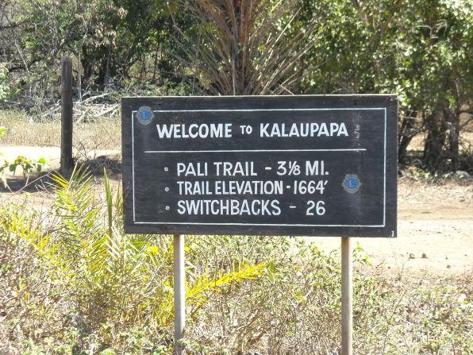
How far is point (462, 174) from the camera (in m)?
12.992
